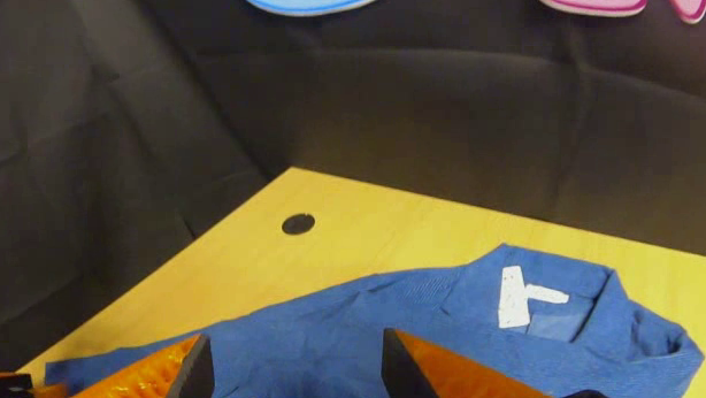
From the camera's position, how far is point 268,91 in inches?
22.40

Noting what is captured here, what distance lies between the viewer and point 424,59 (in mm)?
407

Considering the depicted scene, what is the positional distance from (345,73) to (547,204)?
34.5cm

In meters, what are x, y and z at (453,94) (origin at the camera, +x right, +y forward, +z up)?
(0.127, 0.425, 0.142)

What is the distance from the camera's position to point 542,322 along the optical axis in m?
0.339

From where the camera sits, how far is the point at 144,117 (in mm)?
633

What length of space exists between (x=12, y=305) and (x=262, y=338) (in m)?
0.874

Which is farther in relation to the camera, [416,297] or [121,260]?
[121,260]

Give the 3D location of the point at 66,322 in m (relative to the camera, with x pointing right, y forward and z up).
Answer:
(-0.805, 0.766, -0.421)

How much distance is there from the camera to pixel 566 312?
338 millimetres

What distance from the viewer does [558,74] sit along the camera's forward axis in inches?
12.97

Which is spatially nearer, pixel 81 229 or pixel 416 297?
pixel 416 297

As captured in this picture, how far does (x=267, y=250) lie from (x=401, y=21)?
1.317 feet

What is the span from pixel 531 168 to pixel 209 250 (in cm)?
49.5

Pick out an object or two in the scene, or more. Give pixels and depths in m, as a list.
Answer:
- pale tag (521, 297): 0.375 m

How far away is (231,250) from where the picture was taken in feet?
1.795

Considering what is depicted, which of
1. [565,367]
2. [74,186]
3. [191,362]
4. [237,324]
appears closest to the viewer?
[191,362]

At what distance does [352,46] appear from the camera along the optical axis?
0.441 m
